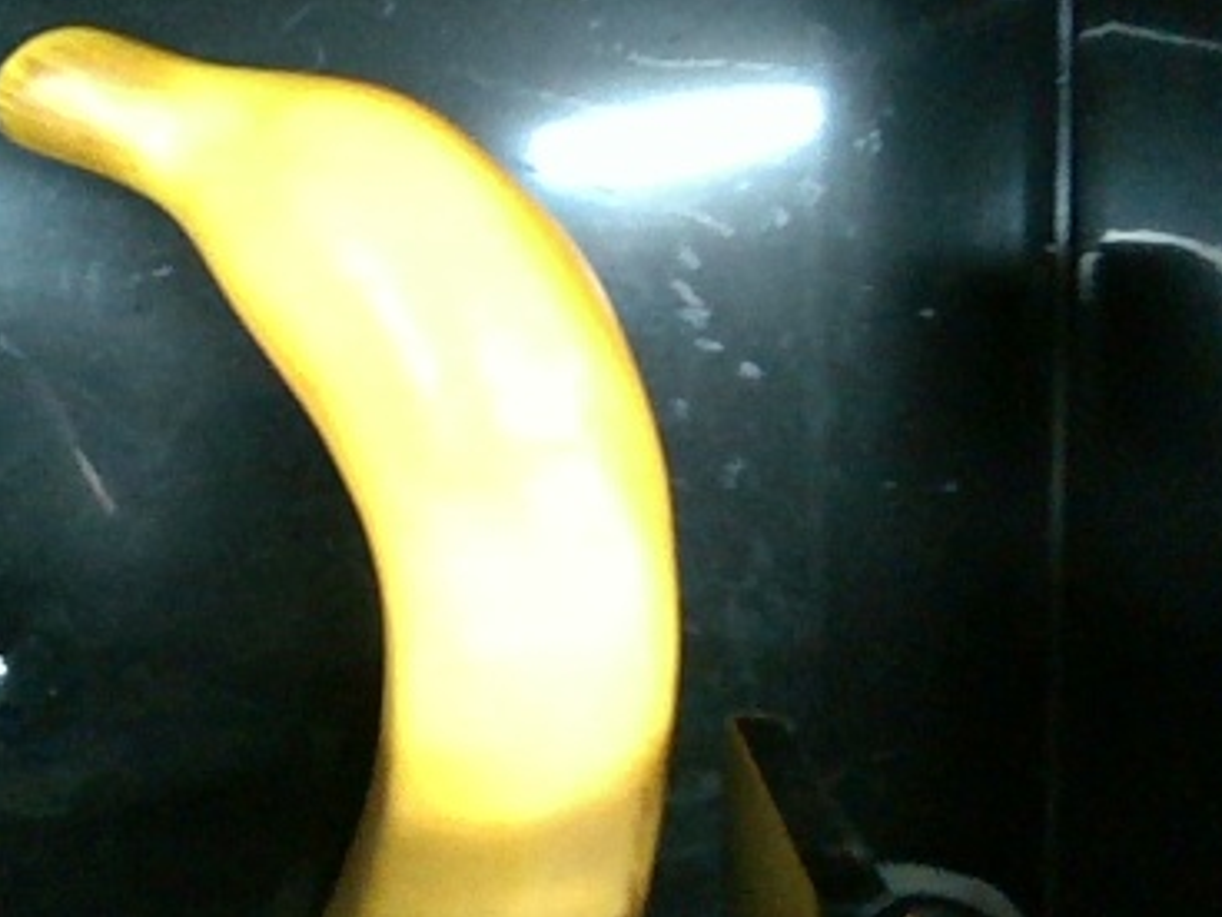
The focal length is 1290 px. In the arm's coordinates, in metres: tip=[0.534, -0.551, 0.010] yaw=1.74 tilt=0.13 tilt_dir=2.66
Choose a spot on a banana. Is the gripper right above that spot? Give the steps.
Banana: at (469, 490)
Where the gripper would land: (344, 793)
Gap right in the image ≈ 0.014 m
Gap up in the image ≈ 0.042 m
Image right, in the arm's axes = (cos(yaw), sin(yaw)) = (cos(1.74), sin(1.74)) = (-0.168, 0.986)
Image up, in the arm's axes = (-sin(yaw), cos(yaw)) = (-0.986, -0.168)
Move = gap right × image right + gap up × image up = 0.014 × (-0.168, 0.986) + 0.042 × (-0.986, -0.168) = (-0.044, 0.007) m
Target = tip + move = (0.534, -0.551) + (-0.044, 0.007) = (0.490, -0.544) m
Distance to move = √((-0.044)² + 0.007²) = 0.045 m
Lined up (within 0.02 m)? 0.045 ≥ 0.02, so no
